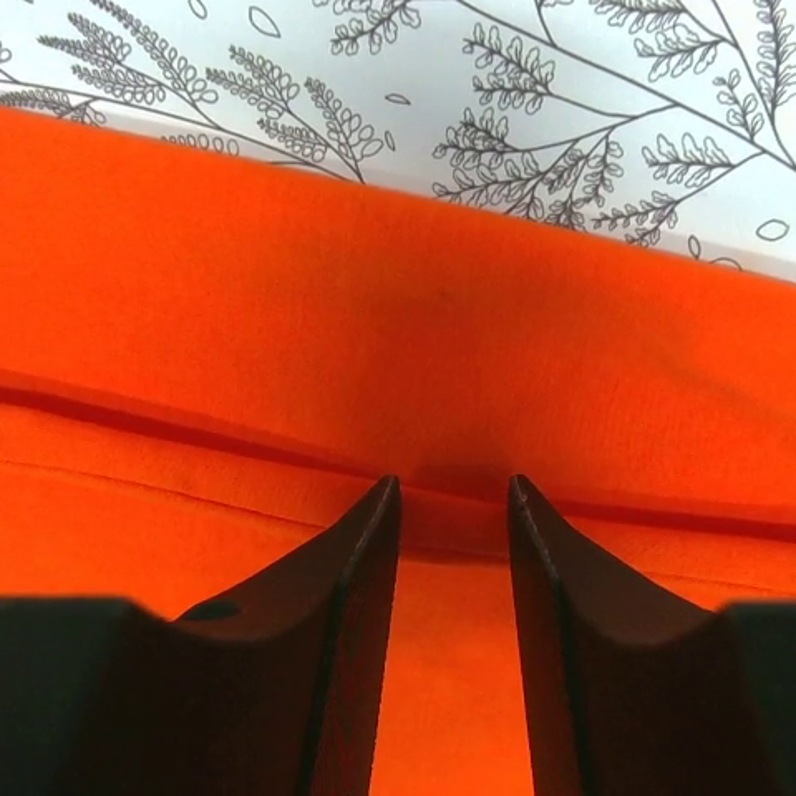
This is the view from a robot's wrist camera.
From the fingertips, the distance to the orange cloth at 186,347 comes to 0.07 m.
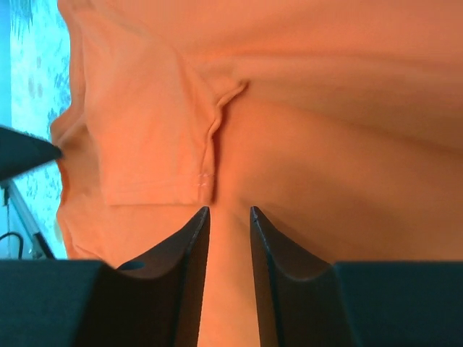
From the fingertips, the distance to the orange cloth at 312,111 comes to 0.07 m.
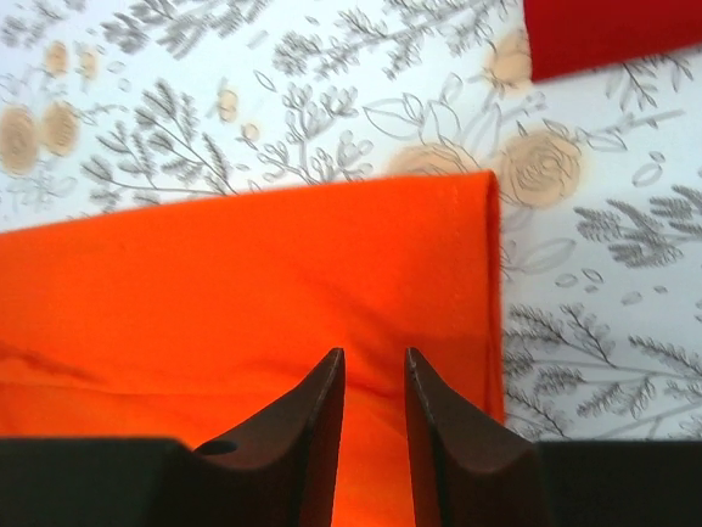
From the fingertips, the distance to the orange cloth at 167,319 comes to 0.14 m.
